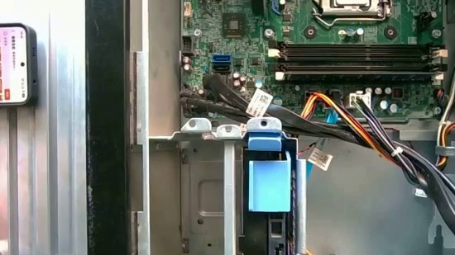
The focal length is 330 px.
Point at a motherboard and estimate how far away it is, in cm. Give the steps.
Position in the image: (293, 22)
Edges: (182, 33), (443, 33)
Size in pixels = 443 − 182 = 261 px
Actual size ≈ 24.1 cm
Distance = focal length × actual size / size in pixels = 330 × 24.1 / 261 = 30.5 cm
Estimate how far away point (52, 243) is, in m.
0.323
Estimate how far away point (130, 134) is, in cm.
15.0
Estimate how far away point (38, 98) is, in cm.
31.9
